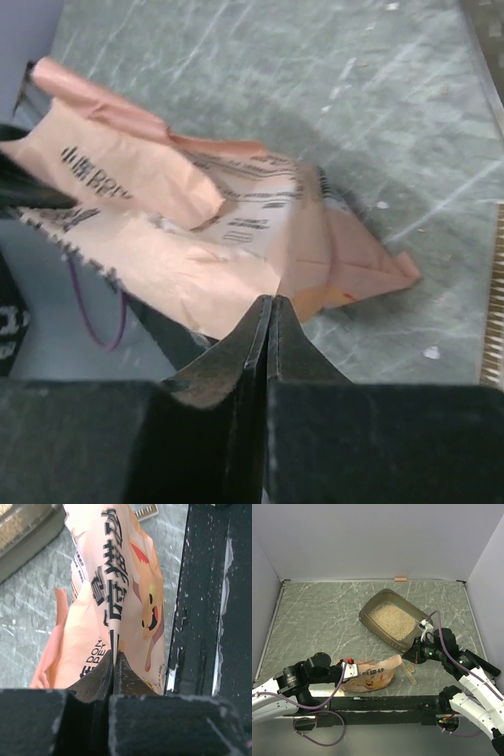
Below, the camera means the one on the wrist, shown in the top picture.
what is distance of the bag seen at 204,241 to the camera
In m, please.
0.195
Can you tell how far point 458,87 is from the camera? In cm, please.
26.9
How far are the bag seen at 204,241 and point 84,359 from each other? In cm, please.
44.6
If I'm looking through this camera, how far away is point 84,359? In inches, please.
22.5
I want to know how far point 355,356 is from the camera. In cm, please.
31.5
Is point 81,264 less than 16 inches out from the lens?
Nope.
